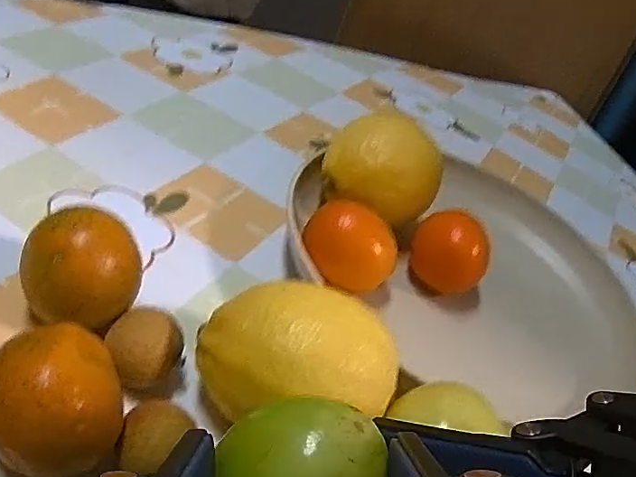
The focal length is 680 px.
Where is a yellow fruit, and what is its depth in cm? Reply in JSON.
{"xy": [285, 339], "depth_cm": 20.2}
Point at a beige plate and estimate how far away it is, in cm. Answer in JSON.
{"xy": [547, 331], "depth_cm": 32.5}
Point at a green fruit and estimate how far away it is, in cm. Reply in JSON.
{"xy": [301, 461], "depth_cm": 14.6}
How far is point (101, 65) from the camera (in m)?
0.381
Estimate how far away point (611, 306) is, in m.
0.339
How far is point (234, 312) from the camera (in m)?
0.210
